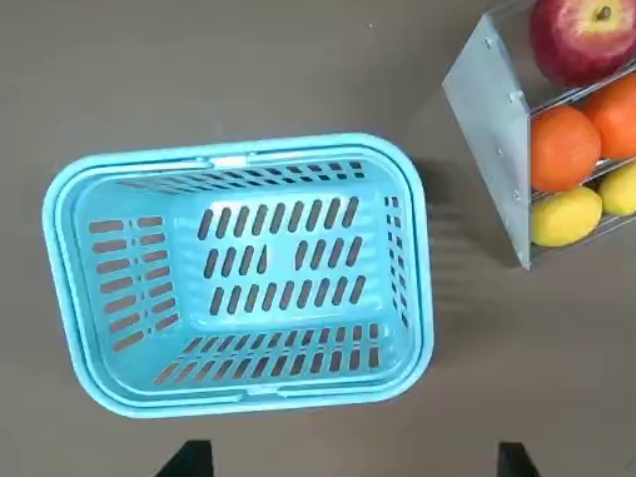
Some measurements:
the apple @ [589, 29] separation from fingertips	30.2 cm.
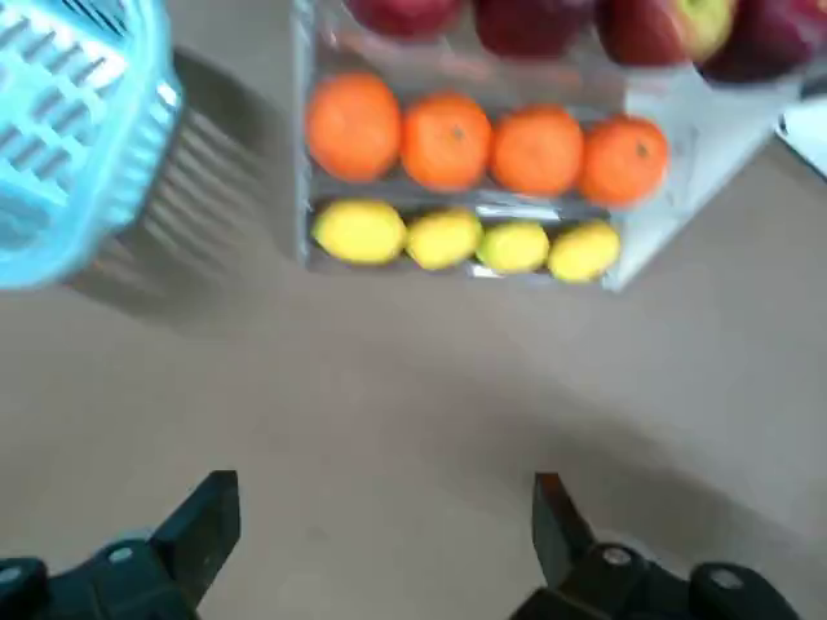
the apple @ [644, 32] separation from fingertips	28.2 cm.
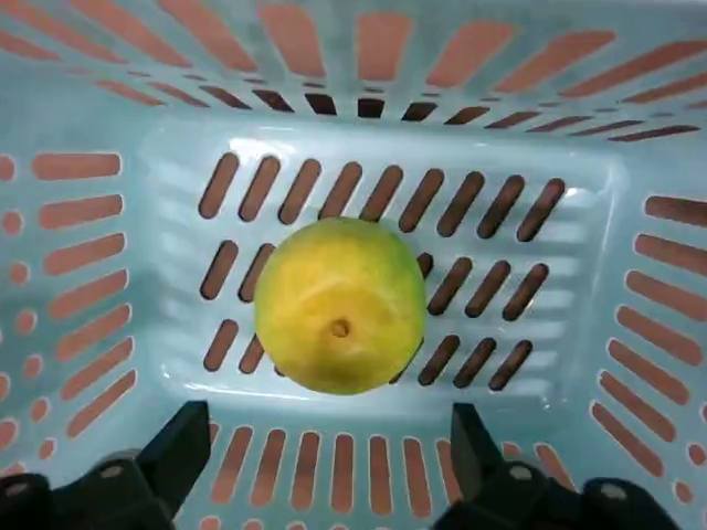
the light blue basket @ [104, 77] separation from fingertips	14.1 cm.
